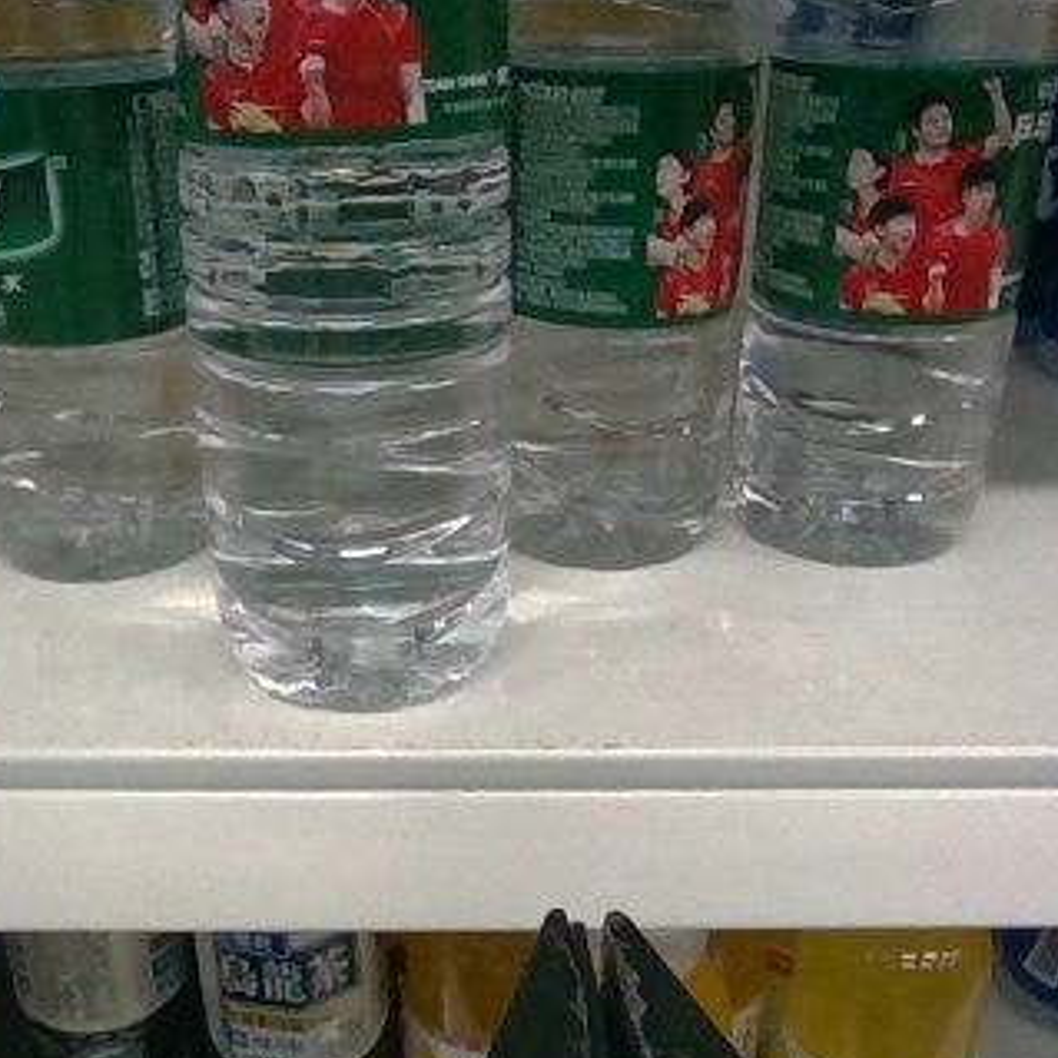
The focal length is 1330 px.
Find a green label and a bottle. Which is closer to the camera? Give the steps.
Green label: pixel (625, 160), depth ≈ 28.2 cm
Bottle: pixel (346, 237), depth ≈ 22.5 cm
Comparison: 22.5 < 28.2
Closer to the camera: bottle
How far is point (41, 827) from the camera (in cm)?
26.2
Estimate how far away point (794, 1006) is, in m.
0.454
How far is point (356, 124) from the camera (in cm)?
21.4
